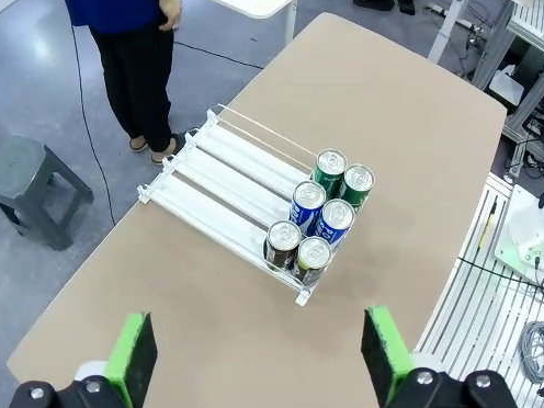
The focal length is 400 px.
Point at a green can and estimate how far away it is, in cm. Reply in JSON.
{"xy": [331, 163], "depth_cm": 64.7}
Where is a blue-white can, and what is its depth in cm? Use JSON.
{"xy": [337, 217], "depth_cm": 60.2}
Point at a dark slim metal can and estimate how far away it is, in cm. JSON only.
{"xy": [315, 251], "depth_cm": 59.4}
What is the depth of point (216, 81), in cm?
213.0
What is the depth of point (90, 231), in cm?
167.9
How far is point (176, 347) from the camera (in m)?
0.637
